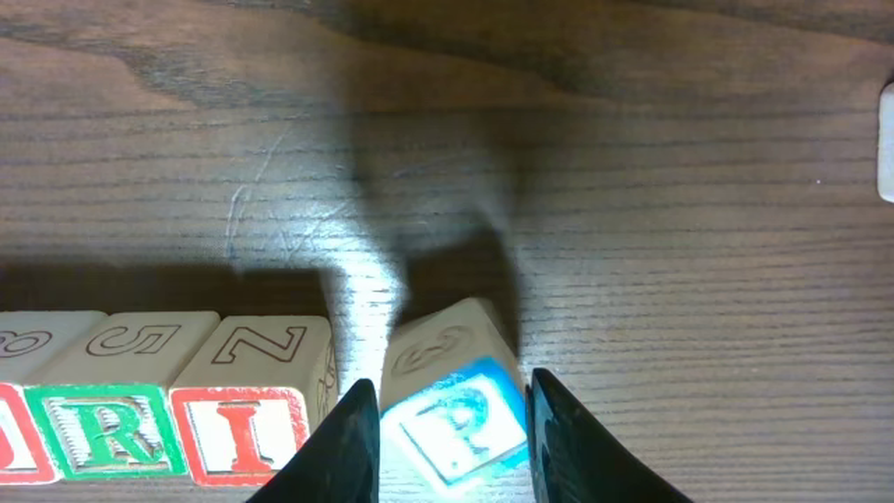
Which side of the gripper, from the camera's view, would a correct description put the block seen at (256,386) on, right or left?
Left.

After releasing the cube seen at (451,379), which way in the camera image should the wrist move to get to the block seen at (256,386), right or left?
Left.

